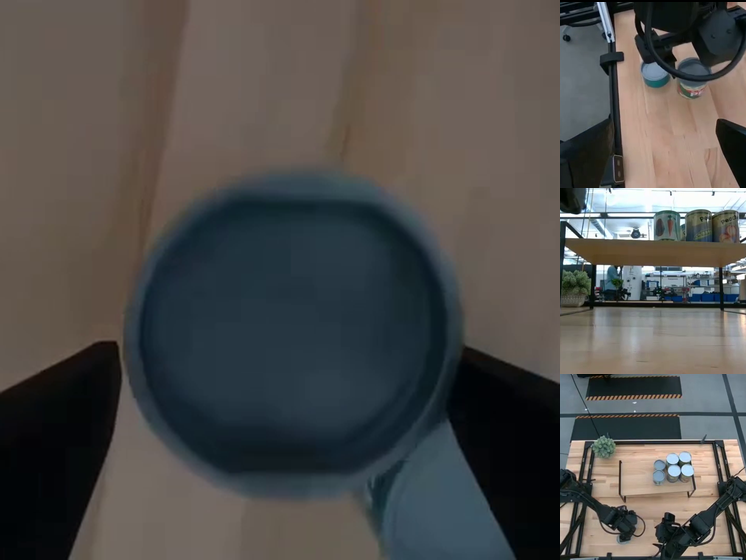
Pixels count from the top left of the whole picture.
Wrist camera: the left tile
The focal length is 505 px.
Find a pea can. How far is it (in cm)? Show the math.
Pixel: (286, 325)
Edge pixels: (124, 334), (460, 334)
Size in the image = 460 - 124 = 336 px
Real size ≈ 6.5 cm
Depth = focal length × real size / size in the image = 505 × 6.5 / 336 = 9.8 cm
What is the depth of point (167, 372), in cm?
9.8
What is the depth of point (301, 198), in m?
0.094
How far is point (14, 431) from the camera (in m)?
0.066
